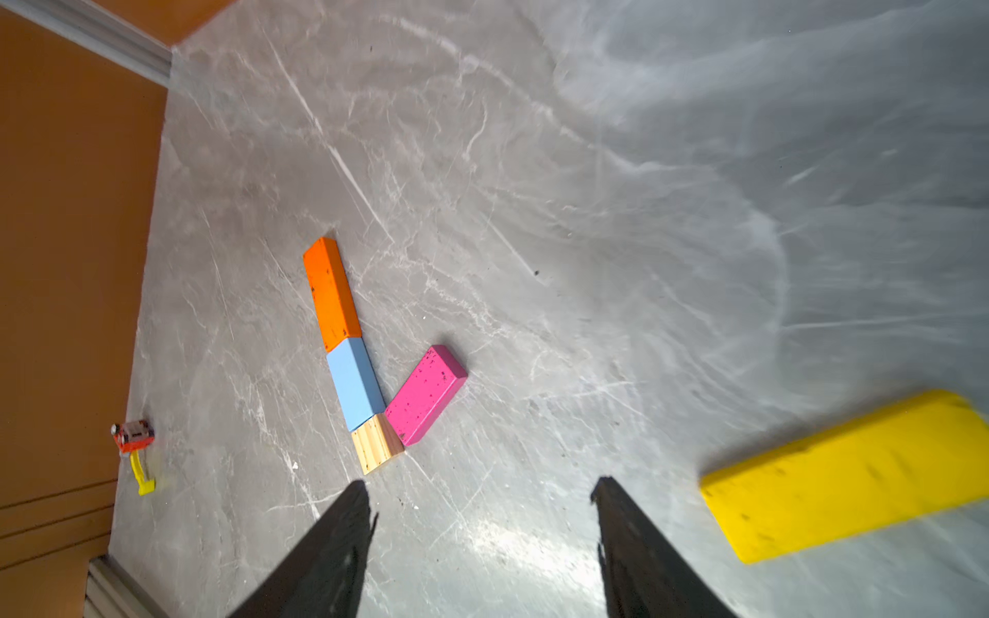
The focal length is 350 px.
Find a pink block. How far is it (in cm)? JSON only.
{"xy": [425, 394], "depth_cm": 22.6}
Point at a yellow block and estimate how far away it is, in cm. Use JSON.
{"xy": [851, 476], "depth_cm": 12.9}
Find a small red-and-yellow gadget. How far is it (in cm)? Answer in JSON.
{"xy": [134, 434], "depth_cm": 43.8}
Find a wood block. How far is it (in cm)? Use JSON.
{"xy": [377, 444], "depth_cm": 24.4}
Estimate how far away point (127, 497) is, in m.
0.472
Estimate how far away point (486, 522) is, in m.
0.214
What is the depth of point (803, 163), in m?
0.155
